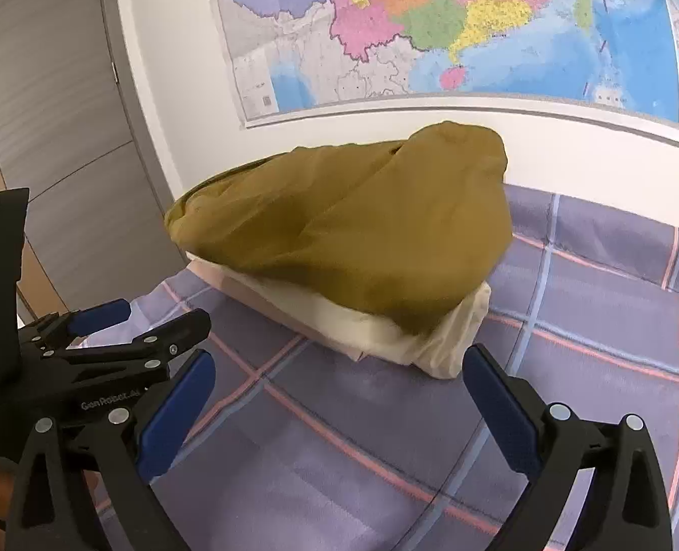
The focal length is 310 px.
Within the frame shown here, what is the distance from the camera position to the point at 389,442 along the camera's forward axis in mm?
161

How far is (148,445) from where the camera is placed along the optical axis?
0.06m

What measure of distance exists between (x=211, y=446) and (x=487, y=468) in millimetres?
177

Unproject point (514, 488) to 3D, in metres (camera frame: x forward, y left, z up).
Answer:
(0.114, -0.093, -0.115)

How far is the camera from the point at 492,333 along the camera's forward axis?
0.21 meters

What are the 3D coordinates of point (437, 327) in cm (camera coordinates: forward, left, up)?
(18.6, -6.2, -3.3)

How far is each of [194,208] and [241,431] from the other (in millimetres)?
284

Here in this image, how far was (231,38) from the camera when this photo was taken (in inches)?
18.09

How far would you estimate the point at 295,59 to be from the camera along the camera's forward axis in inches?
15.64

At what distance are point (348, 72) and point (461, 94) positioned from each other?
0.542 ft

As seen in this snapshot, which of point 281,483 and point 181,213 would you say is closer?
point 281,483

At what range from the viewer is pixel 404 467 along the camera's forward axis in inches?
5.73

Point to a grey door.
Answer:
[49,104]

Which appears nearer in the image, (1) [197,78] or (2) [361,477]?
(2) [361,477]

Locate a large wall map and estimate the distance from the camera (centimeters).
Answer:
[462, 13], 21.1 centimeters

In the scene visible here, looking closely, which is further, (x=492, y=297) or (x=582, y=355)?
(x=492, y=297)

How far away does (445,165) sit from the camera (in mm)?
241

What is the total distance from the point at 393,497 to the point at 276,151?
0.58m

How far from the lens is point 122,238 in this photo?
102.4 cm
